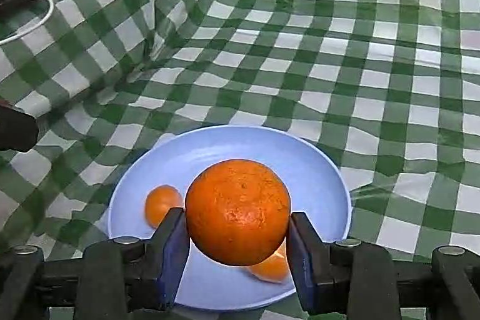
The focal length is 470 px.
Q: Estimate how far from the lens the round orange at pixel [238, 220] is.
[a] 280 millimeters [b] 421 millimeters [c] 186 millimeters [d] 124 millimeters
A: d
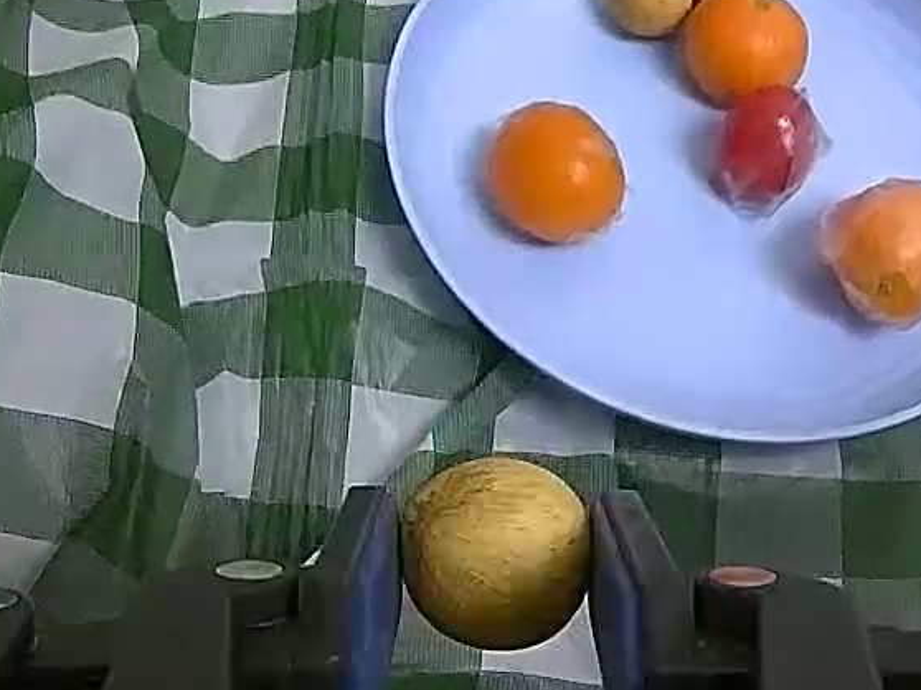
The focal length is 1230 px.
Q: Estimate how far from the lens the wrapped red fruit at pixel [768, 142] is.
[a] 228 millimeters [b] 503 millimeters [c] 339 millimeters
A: c
